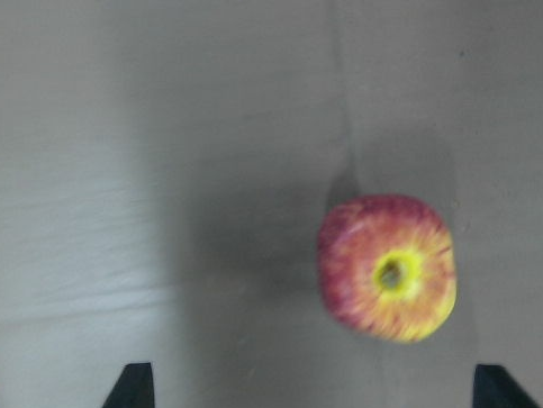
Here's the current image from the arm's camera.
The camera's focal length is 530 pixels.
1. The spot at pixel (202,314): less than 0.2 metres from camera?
no
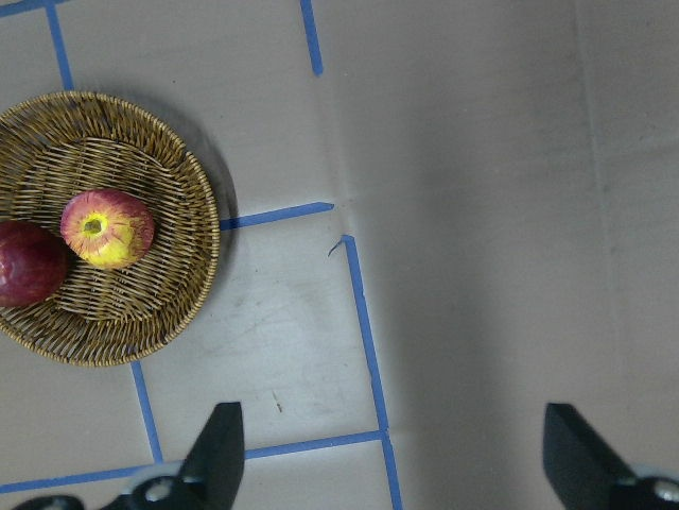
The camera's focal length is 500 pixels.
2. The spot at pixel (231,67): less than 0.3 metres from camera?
no
